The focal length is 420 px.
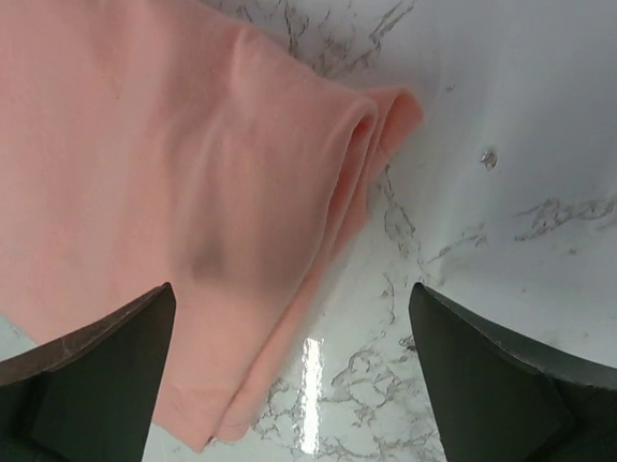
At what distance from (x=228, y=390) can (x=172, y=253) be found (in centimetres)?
7.6

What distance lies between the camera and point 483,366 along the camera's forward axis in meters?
0.093

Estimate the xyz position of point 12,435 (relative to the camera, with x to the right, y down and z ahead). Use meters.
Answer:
(-0.047, 0.032, 0.064)

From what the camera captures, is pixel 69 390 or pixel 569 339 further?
pixel 569 339

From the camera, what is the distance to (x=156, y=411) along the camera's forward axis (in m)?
0.224

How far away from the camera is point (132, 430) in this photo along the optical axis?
110 millimetres

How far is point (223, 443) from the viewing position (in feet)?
0.864

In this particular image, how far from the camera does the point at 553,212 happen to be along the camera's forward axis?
14.0cm

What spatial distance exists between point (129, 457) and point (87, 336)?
0.037m

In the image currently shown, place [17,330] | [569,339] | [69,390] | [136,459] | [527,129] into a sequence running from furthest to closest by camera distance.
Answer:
[17,330] > [569,339] > [527,129] > [136,459] > [69,390]

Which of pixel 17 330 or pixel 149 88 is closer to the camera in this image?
pixel 149 88

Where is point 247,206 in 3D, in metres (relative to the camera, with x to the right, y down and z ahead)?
(-0.021, -0.008, 0.140)

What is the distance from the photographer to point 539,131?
13.3cm

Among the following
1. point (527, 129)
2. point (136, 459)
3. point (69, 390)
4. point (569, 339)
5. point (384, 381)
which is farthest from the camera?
point (384, 381)

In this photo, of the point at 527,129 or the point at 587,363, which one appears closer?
the point at 587,363

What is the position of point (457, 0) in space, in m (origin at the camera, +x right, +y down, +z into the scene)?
(0.045, -0.070, 0.128)

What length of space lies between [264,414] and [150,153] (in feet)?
0.532

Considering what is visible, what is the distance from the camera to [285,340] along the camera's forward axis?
181mm

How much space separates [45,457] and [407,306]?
13.5 cm

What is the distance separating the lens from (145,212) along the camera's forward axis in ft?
0.514

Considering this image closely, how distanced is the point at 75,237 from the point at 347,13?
14.3cm

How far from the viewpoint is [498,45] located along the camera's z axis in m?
0.129

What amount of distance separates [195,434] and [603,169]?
216 millimetres
